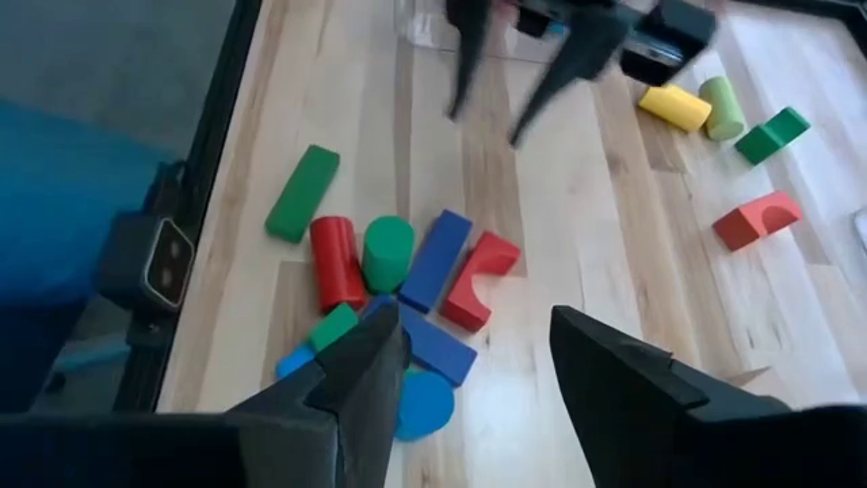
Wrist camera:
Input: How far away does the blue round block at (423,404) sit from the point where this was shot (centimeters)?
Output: 21.8 centimeters
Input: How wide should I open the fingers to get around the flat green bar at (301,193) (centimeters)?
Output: 2.5 centimeters
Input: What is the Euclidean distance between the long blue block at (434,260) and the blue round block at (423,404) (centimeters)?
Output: 11.0 centimeters
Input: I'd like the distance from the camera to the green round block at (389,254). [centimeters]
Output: 25.2 centimeters
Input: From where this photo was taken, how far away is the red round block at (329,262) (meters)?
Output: 0.278 meters
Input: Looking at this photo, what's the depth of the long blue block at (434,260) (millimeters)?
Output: 305 millimeters
